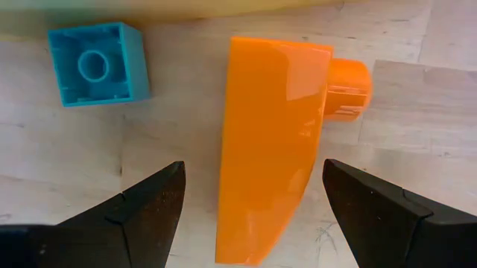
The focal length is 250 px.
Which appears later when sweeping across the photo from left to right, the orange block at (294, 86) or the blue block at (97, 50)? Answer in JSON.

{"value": "the orange block"}

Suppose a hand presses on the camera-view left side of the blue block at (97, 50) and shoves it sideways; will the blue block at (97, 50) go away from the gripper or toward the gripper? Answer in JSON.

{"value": "toward the gripper"}

